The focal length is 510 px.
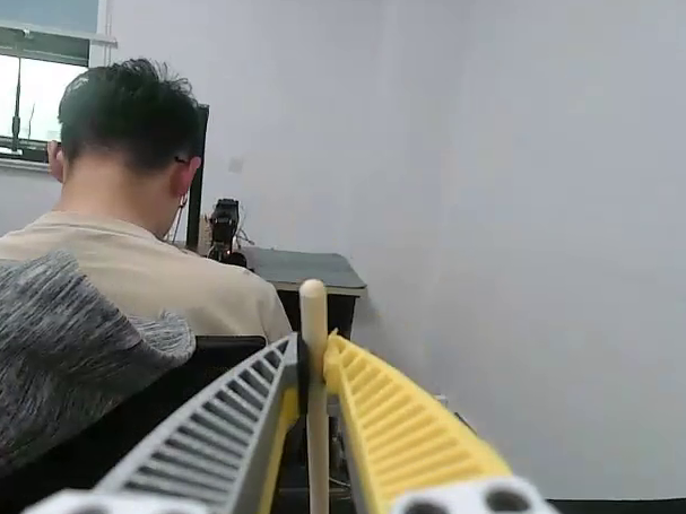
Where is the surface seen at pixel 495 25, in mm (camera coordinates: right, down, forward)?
(400, -608, 1353)

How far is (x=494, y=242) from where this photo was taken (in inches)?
49.91

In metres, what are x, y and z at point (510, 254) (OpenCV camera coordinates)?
(0.392, -0.005, 1.210)

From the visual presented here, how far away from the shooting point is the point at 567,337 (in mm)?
1016

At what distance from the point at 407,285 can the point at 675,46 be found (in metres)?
0.999

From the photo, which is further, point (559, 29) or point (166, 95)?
point (559, 29)

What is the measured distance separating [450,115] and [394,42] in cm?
53.1

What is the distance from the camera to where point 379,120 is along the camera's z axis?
76.03 inches

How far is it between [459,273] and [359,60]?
0.964m

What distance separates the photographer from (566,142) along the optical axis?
1.071 meters

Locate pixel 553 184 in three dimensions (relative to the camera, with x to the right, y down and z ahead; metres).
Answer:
(0.445, -0.153, 1.096)

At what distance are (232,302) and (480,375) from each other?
90.0cm

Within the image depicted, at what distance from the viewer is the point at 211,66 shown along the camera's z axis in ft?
6.335

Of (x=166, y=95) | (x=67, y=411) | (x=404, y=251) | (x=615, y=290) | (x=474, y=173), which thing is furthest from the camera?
(x=404, y=251)

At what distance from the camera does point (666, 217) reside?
843mm

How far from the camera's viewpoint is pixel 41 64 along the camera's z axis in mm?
1955

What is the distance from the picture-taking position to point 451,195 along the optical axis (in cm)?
147.0

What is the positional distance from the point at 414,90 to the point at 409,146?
19.1cm

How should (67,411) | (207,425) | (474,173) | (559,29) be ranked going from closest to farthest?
1. (207,425)
2. (67,411)
3. (559,29)
4. (474,173)

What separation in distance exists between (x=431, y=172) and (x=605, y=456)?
938 millimetres

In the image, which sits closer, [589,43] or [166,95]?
[166,95]

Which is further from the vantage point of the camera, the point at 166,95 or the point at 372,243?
the point at 372,243

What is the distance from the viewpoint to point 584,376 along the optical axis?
0.964m
